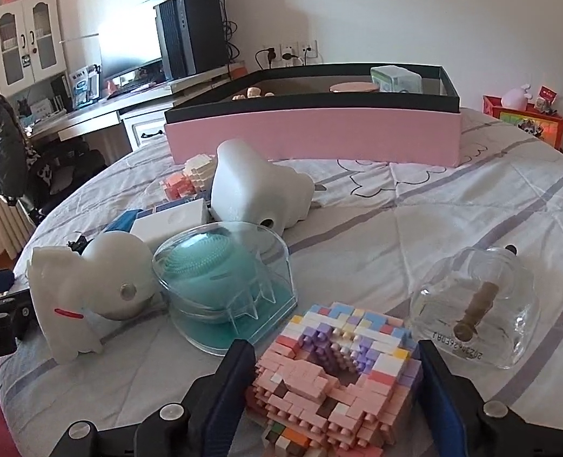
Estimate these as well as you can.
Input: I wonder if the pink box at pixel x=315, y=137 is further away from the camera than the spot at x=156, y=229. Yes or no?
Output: Yes.
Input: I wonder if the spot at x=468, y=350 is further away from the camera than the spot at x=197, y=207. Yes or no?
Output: No.
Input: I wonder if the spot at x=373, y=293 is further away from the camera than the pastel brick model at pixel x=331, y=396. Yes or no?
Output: Yes.
